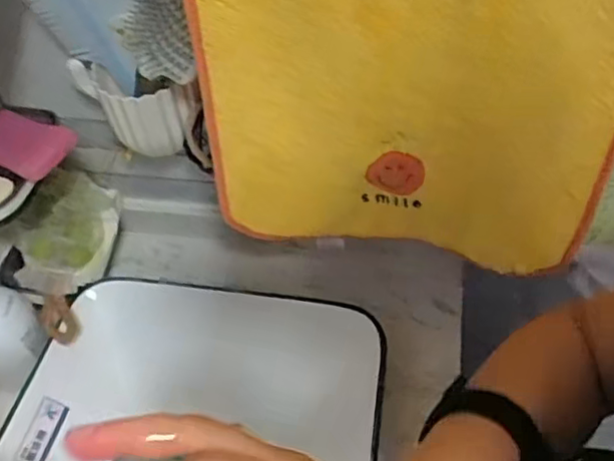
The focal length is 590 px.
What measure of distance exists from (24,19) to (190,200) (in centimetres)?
24.6

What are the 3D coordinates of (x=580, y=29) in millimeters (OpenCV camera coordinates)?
(173, -127, 359)

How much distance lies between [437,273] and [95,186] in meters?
0.377

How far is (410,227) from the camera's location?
0.540 metres

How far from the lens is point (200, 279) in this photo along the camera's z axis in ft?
2.208

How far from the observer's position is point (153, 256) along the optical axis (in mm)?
708

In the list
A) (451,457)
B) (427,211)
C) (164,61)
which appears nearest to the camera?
(451,457)

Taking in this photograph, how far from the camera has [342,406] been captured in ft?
1.945

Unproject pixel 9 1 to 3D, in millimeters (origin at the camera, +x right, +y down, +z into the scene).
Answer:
(-261, -201, 516)

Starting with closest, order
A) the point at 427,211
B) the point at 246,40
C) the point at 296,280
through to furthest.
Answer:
the point at 246,40 → the point at 427,211 → the point at 296,280

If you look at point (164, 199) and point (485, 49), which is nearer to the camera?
point (485, 49)

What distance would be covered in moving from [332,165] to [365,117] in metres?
0.059

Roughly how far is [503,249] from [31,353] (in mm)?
451

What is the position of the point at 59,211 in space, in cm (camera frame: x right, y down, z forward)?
(-25.0, -2.0, 61.3)

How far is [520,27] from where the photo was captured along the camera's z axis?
364 millimetres

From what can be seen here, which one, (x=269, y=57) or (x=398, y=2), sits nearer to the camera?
(x=398, y=2)

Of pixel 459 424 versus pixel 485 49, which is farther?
pixel 485 49

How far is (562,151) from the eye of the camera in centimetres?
43.2

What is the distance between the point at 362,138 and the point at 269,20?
122mm

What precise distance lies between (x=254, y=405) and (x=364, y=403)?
106 mm

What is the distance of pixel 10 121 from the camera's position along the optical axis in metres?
0.540

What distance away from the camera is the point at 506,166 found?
459 mm

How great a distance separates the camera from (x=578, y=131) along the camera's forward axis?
16.42 inches
